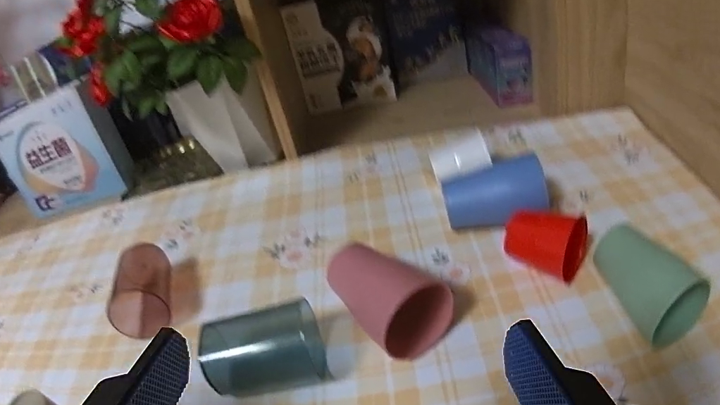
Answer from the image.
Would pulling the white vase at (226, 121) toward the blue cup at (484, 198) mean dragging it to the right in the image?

yes

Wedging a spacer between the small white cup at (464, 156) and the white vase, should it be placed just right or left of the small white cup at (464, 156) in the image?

left

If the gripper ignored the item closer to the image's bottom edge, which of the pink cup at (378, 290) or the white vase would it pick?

the white vase

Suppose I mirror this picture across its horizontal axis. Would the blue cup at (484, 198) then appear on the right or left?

right

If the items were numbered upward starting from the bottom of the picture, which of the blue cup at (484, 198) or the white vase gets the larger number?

the white vase

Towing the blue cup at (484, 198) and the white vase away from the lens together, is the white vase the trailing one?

no

